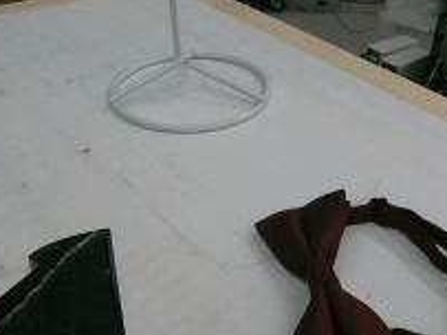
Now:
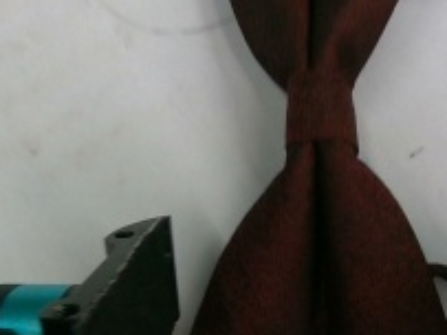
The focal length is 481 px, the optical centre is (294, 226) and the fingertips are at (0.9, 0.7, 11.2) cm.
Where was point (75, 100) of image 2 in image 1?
[206, 298]
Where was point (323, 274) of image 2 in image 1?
out of view
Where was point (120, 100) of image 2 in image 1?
[226, 295]
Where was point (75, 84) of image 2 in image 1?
[205, 292]
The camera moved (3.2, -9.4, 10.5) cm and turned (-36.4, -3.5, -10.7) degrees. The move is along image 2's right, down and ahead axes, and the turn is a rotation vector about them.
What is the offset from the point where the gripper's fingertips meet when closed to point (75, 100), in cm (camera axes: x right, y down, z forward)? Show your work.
Match in image 1: (206, 298)
Lens distortion: small
Corrected for the turn = (206, 298) rotated by (36.4, 3.5, 10.7) degrees = (246, -44)
Shift in x = 246 − 75 = 171 px
Pixels from centre = 246 − 294 = -48 px
Depth = (focal length × move right − pixels from centre × move ahead) / shift = (481 × 3.2 − (-48) × 10.5) / 171 = (1539.2 − (-504)) / 171 = 2043.2 / 171 = 11.9 cm
Right of the camera = (x − centre x) × depth / focal length = (75 − 294) × 11.9 / 481 = -5.4 cm
Down from the camera = (y − centre y) × depth / focal length = (100 − 226) × 11.9 / 481 = -3.1 cm
From the fingertips = (right, down, depth) − fingertips = (-5.4, -3.1, 11.9) − (0.9, 0.7, 11.2) = (-6.3, -3.8, 0.7) cm
Between the fingers? no
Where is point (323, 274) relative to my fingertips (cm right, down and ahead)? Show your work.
Match in image 1: out of view, so can't triangulate
Depth by eye ≈ 10.0 cm
Right of the camera = (x − centre x) × depth / focal length = (323 − 294) × 10.0 / 481 = 0.6 cm
Down from the camera = (y − centre y) × depth / focal length = (274 − 226) × 10.0 / 481 = 1.0 cm
From the fingertips = (right, down, depth) − fingertips = (0.6, 1.0, 10.0) − (0.9, 0.7, 11.2) = (-0.3, 0.3, -1.2) cm
Between the fingers? yes
